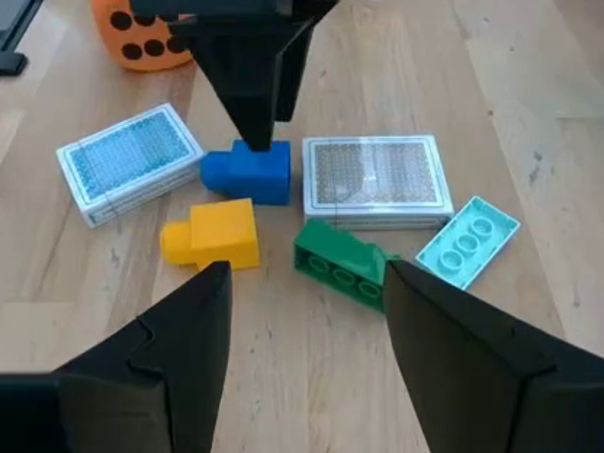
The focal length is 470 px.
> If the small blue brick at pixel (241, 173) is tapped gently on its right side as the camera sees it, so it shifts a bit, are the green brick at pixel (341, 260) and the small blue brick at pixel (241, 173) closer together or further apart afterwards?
further apart
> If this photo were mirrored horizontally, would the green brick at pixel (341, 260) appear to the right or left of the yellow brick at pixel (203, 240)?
left
